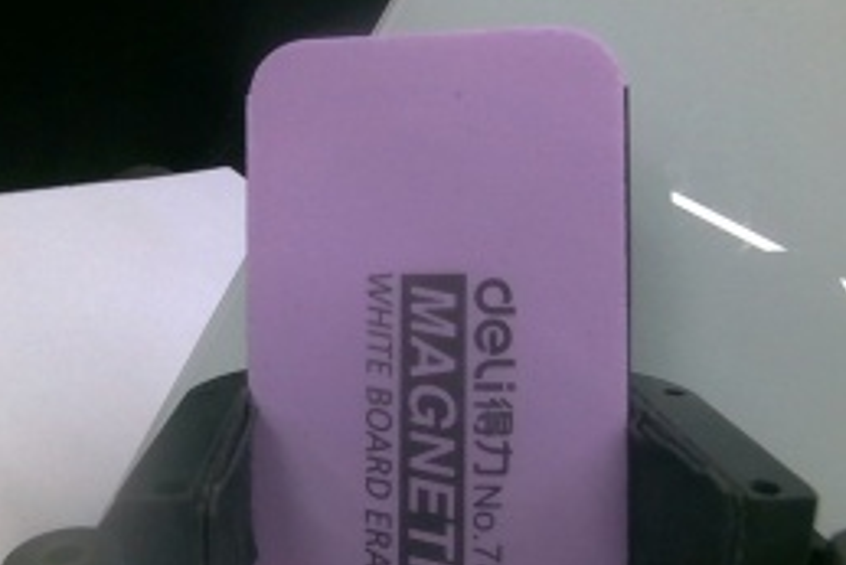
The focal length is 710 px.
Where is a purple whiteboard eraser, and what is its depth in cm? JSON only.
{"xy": [439, 256], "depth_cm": 8.6}
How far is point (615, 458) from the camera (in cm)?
8.5
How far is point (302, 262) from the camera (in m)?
0.089
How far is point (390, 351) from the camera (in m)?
0.087
